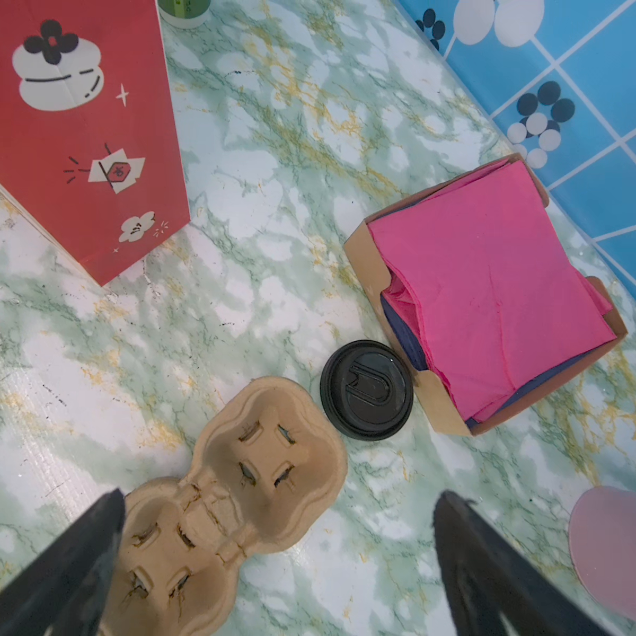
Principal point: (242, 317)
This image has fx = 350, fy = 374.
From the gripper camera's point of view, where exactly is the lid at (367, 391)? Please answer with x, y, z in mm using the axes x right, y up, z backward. 94, -71, -338
